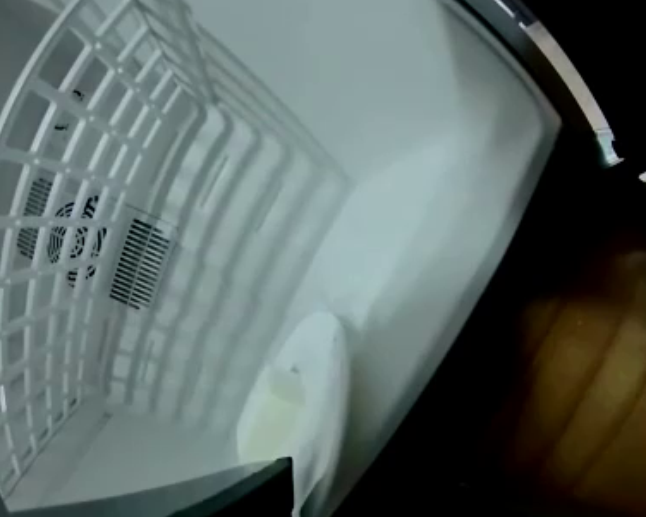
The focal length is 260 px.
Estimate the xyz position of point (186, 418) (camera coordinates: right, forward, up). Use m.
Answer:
(-0.166, 0.246, -0.176)

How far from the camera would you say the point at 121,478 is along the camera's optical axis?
0.150m

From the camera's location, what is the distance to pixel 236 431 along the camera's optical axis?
25.8 centimetres

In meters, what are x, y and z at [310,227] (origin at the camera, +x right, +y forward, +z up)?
(-0.013, 0.265, 0.031)

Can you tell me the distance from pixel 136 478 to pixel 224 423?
11.5 centimetres

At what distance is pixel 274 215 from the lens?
10.17 inches

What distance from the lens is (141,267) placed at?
0.238 m

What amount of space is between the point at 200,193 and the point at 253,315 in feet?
0.428

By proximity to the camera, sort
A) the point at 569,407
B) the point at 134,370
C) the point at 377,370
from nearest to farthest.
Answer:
the point at 569,407 → the point at 377,370 → the point at 134,370

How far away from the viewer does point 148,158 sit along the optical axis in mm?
219

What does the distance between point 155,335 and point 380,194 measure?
255 millimetres

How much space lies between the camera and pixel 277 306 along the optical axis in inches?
10.40

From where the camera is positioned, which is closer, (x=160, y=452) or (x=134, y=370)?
(x=160, y=452)

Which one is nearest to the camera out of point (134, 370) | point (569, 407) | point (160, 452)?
point (569, 407)

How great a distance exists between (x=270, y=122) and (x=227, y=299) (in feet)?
0.554

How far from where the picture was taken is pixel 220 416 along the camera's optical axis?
0.833 ft

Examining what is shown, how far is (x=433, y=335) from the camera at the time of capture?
0.080 meters

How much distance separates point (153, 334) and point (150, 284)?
52 millimetres

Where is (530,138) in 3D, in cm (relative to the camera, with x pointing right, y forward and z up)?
(7.6, 8.3, 5.1)

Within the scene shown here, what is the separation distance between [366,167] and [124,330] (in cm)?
28.5

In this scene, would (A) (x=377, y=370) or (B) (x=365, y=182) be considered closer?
(A) (x=377, y=370)

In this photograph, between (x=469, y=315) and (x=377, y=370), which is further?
(x=377, y=370)

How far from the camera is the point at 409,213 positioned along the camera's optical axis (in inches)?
5.40
